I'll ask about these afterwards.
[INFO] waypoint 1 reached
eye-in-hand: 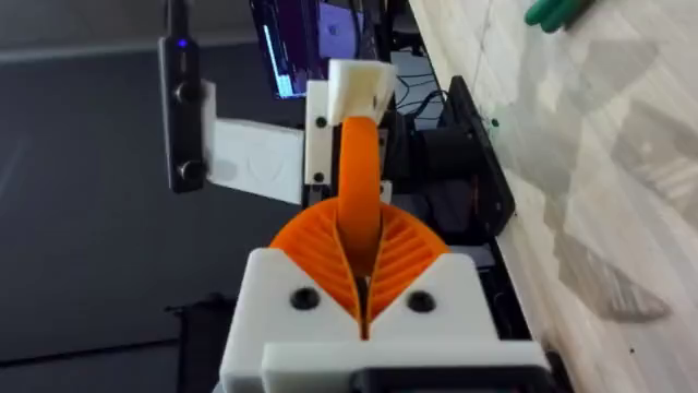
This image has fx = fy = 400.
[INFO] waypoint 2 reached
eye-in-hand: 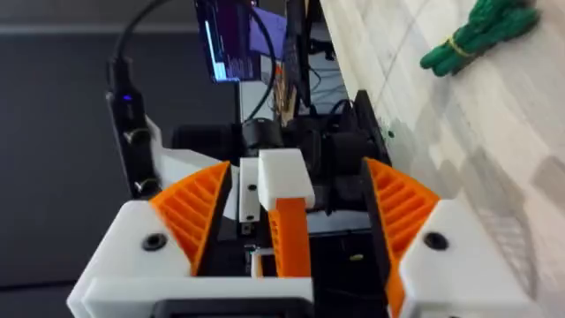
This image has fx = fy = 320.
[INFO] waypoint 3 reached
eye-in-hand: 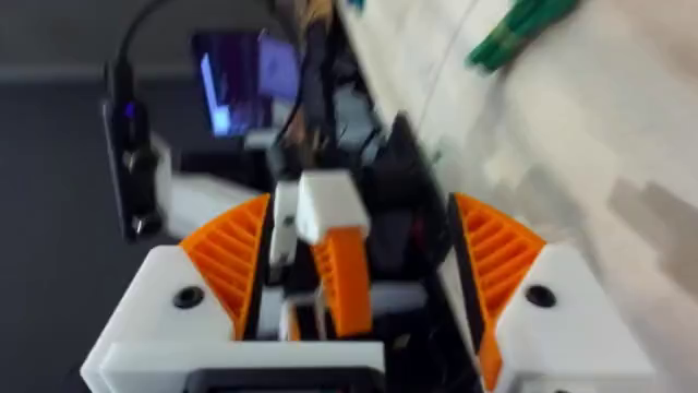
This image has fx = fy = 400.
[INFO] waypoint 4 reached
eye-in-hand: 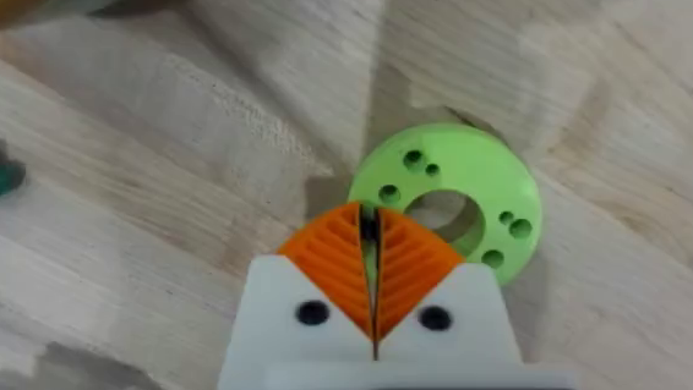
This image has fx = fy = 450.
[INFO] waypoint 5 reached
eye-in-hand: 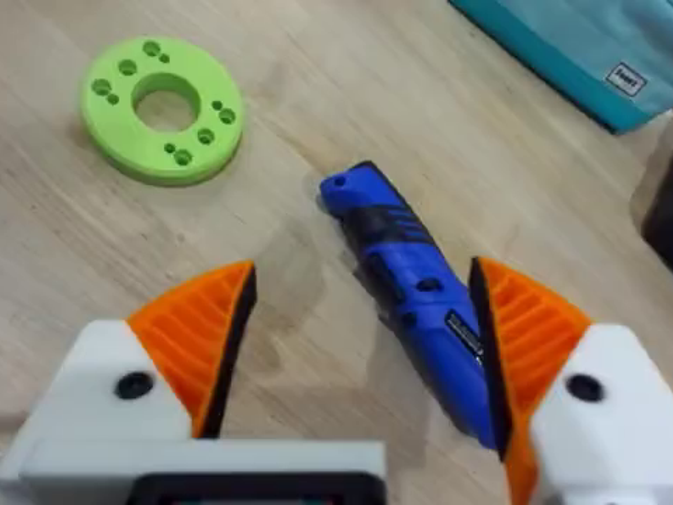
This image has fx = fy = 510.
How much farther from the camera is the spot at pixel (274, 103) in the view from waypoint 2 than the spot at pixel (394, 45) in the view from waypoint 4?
2.40 m

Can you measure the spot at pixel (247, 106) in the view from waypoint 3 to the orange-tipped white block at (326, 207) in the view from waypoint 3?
~2.15 m

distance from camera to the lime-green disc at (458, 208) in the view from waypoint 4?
~0.22 m

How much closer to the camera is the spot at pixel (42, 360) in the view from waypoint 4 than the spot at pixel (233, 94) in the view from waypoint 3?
1.89 m

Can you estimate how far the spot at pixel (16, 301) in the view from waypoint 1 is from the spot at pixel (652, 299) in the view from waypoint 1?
~2.97 m

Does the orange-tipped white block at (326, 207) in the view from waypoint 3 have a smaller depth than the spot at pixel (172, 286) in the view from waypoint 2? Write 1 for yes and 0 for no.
0

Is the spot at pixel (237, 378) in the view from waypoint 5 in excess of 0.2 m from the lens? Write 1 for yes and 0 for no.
1

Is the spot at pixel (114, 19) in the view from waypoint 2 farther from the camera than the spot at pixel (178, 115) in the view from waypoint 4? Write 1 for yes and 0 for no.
1

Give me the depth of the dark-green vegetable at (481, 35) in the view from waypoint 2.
~0.23 m

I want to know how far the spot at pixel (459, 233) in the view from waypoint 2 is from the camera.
~0.14 m

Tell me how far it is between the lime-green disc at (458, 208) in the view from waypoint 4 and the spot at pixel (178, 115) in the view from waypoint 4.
~0.14 m

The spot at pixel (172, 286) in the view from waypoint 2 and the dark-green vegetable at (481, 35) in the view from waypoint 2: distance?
~0.25 m

